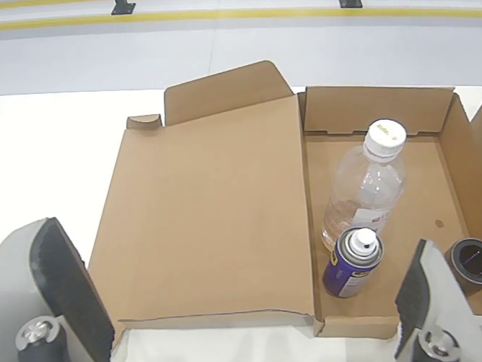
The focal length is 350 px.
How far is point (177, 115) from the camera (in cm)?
51.1
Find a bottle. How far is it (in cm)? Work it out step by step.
Location: (369, 183)
Edges: (334, 178), (399, 196)
Apparent size = sqrt((399 - 334)^2 + (196 - 178)^2) = 67 px
Physical size: about 6.0 cm
Depth = focal length * physical size / apparent size = 350 * 6.0 / 67 = 31.3 cm
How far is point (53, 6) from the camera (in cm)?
228.4
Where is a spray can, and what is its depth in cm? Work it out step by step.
Location: (356, 254)
Edges: (332, 251), (370, 272)
Apparent size = sqrt((370 - 332)^2 + (272 - 251)^2) = 43 px
Physical size: about 3.9 cm
Depth = focal length * physical size / apparent size = 350 * 3.9 / 43 = 31.7 cm
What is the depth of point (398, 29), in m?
2.01
